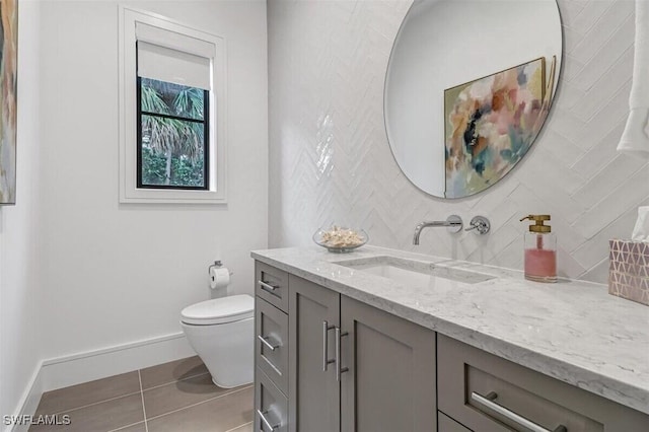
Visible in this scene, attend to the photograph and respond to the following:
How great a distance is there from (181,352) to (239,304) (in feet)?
2.31

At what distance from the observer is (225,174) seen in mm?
2533

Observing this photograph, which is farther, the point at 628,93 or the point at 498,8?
the point at 498,8

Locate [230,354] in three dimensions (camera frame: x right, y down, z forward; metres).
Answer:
(-0.56, 0.83, 1.91)

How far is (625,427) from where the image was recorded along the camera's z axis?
1.33ft

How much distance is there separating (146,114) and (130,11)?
661 mm

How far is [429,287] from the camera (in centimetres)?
114

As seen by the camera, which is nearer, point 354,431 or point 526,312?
point 526,312

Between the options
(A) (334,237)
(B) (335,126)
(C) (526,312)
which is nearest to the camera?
(C) (526,312)

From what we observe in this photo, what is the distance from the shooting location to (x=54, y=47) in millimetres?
1939

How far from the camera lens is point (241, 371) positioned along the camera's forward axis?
1998 millimetres

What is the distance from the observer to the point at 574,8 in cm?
93

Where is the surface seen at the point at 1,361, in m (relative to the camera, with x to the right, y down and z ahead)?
(-1.26, 0.57, 1.25)

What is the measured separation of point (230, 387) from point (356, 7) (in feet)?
7.66

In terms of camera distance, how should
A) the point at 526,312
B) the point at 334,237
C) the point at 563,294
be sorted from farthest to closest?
1. the point at 334,237
2. the point at 563,294
3. the point at 526,312

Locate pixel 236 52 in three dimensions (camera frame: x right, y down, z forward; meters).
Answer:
(-0.71, -1.32, 2.58)

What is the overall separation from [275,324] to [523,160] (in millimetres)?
1084

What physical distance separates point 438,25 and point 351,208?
3.07 feet

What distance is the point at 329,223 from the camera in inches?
77.4

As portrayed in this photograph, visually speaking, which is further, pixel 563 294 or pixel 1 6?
pixel 1 6

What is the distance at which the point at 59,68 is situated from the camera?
6.42ft

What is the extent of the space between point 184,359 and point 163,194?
1.21 metres

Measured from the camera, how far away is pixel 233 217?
258cm
